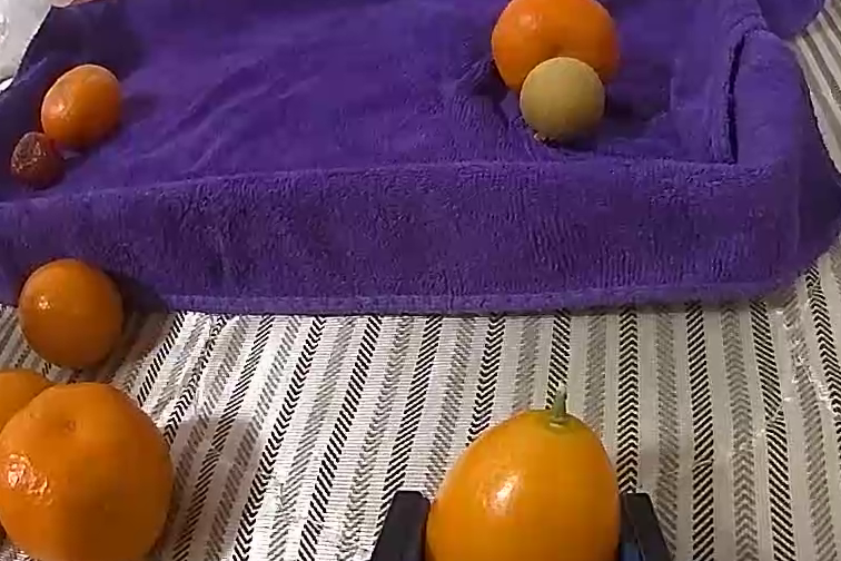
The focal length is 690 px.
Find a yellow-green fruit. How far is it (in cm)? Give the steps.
Position in the image: (562, 98)
Endpoints: (518, 100), (605, 100)
Span in the image = 605 − 518 = 87 px
Actual span ≈ 2.4 cm
Distance from the camera = focal length × actual span ÷ span in the image = 690 × 2.4 ÷ 87 = 19.0 cm
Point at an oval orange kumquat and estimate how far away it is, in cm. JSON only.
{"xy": [522, 542], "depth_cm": 9.7}
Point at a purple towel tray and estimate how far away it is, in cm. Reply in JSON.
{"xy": [353, 228], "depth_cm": 15.5}
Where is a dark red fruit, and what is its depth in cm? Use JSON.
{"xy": [38, 158], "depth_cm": 23.2}
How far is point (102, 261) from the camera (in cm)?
17.3
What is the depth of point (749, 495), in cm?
12.8
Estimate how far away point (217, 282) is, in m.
0.17
